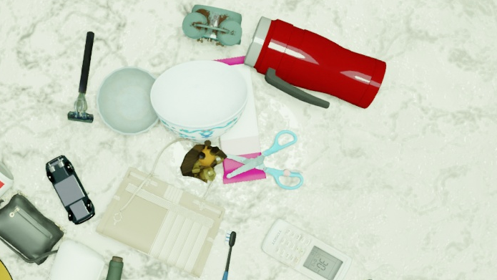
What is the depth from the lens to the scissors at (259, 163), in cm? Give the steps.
Edges: (225, 177), (303, 177)
Physical size across the line of sight ≈ 12.1 cm
Size in the image = 303 − 225 = 78 px
Focal length ≈ 660 px
Depth = focal length × physical size ÷ size in the image = 660 × 12.1 ÷ 78 = 102.4 cm
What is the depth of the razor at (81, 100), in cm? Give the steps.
Edges: (87, 31), (86, 122)
Physical size across the line of sight ≈ 14.5 cm
Size in the image = √((87 − 86)² + (122 − 31)²) = 91 px
Depth = focal length × physical size ÷ size in the image = 660 × 14.5 ÷ 91 = 105.2 cm
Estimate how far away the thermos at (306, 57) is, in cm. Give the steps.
Edges: (251, 40), (379, 88)
Physical size across the line of sight ≈ 20.6 cm
Size in the image = √((379 − 251)² + (88 − 40)²) = 137 px
Depth = focal length × physical size ÷ size in the image = 660 × 20.6 ÷ 137 = 99.2 cm
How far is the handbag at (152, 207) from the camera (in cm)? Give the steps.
Edges: (182, 138), (132, 247)
Physical size across the line of sight ≈ 19.0 cm
Size in the image = √((182 − 132)² + (247 − 138)²) = 120 px
Depth = focal length × physical size ÷ size in the image = 660 × 19.0 ÷ 120 = 104.5 cm
